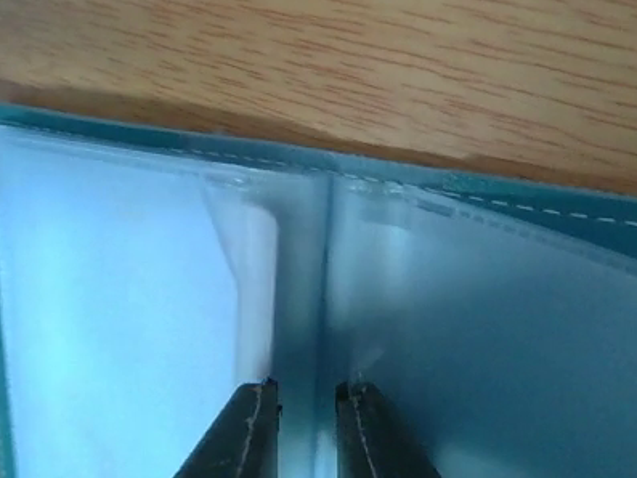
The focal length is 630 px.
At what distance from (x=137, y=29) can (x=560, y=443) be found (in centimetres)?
8.9

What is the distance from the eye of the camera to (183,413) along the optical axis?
107 mm

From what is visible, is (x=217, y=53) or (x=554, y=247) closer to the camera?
(x=554, y=247)

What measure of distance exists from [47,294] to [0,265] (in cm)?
1.5

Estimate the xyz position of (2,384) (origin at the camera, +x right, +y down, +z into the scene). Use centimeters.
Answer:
(-7.0, 3.2, 14.0)

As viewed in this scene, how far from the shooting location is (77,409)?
121 mm

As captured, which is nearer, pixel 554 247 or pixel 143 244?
pixel 554 247

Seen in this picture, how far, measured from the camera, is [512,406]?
0.08m

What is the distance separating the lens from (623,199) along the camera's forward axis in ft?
0.24

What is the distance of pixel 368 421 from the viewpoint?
0.266 ft

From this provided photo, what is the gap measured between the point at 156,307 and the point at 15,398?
0.175 feet

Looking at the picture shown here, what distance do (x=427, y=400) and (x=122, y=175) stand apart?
0.06 m

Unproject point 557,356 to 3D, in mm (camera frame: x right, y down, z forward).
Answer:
(29, 14, 78)

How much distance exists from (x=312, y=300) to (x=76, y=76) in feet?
0.20

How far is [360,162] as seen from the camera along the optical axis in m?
0.09

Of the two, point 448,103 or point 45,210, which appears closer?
point 448,103

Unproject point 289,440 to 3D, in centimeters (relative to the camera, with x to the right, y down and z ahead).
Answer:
(-0.5, 3.1, 9.9)

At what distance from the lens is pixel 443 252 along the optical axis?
82 mm

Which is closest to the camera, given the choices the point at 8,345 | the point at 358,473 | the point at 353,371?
the point at 358,473

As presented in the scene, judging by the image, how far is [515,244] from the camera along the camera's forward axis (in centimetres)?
7.7

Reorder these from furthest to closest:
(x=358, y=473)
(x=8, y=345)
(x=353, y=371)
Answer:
(x=8, y=345), (x=353, y=371), (x=358, y=473)

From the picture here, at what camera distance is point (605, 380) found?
0.08 m

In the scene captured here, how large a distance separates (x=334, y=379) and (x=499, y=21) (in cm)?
5.5
